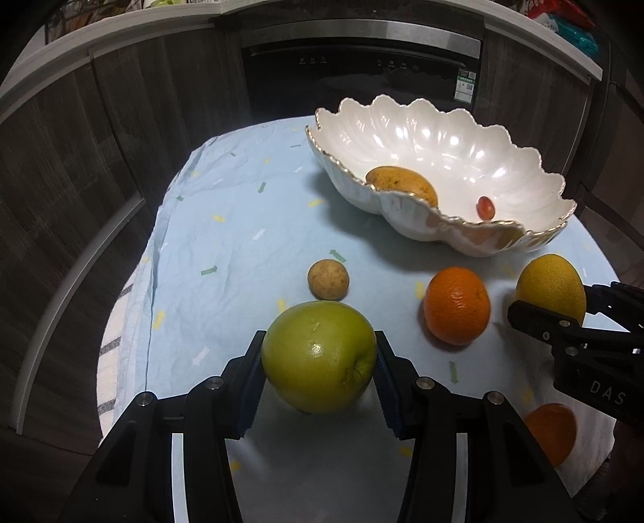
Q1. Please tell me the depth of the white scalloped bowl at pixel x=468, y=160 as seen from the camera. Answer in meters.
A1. 0.263 meters

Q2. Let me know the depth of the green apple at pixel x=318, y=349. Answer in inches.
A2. 3.2 inches

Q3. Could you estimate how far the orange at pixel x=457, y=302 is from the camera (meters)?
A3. 0.117 meters

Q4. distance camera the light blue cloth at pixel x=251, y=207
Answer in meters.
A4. 0.225 meters

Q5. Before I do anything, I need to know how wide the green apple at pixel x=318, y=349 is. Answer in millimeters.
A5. 44 millimeters

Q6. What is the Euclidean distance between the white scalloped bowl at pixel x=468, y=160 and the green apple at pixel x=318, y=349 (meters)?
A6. 0.325 meters

